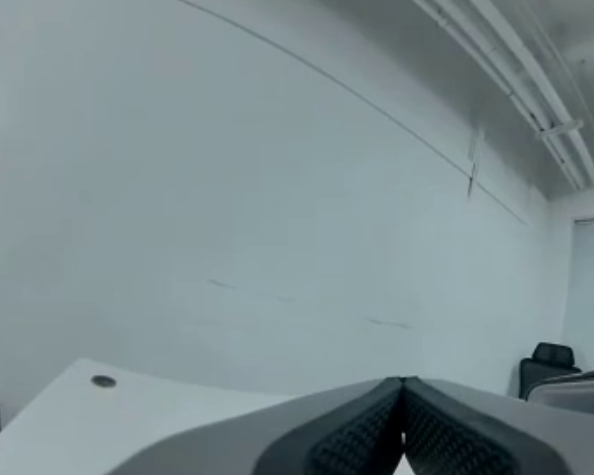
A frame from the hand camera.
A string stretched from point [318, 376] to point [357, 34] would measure 6.2 feet.
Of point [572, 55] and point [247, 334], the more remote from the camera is point [572, 55].
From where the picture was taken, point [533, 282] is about 5.6 feet away.
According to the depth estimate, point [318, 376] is 3.7 feet from the camera.
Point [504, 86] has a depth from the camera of 4.1 feet.
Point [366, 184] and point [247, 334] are 2.9 feet apart.
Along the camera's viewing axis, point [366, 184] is 4.2 feet out.
